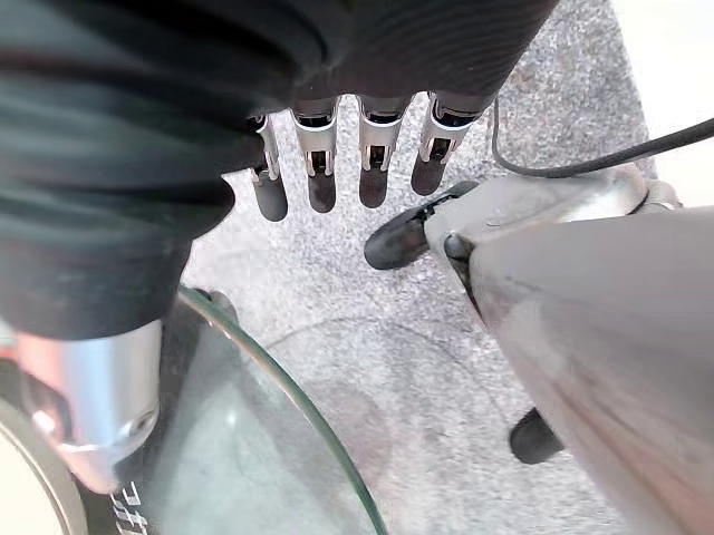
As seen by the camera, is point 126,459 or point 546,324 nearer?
point 126,459

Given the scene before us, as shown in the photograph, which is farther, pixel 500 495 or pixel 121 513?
pixel 500 495

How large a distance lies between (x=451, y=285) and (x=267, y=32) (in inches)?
22.07

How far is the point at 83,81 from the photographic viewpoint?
3.6cm

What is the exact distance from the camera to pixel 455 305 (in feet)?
1.894

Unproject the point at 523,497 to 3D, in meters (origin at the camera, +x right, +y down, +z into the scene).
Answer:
(0.317, 0.367, 0.617)

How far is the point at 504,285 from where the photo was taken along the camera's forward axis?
0.141 metres

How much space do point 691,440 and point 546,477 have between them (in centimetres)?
67.5

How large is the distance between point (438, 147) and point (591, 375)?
8.6cm

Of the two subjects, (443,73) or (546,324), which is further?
(546,324)

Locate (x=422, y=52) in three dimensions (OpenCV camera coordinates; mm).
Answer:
(14, -40, 61)

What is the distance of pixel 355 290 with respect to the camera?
59.9 centimetres

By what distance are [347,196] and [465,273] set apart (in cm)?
41.2

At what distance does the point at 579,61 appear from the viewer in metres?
0.485

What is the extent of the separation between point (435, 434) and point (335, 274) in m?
0.330

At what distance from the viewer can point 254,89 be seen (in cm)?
5.0

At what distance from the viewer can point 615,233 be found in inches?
4.19

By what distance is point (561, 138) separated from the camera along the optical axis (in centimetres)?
50.6

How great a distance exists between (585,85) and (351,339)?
0.505m

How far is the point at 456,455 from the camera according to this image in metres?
0.622

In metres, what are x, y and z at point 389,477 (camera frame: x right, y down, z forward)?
(0.090, 0.352, 0.653)

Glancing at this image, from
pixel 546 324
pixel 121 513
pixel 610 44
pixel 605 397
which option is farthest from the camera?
pixel 610 44

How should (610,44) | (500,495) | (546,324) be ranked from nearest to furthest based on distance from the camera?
(546,324) → (610,44) → (500,495)
